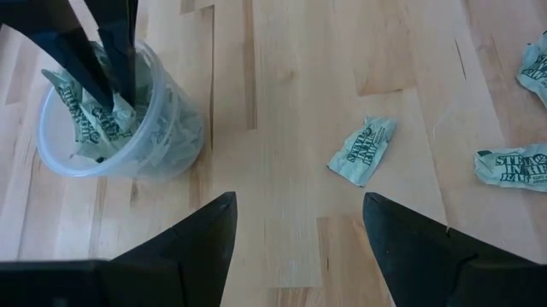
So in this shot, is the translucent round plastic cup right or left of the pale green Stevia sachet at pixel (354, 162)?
left
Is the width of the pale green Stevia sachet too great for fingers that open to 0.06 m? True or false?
false
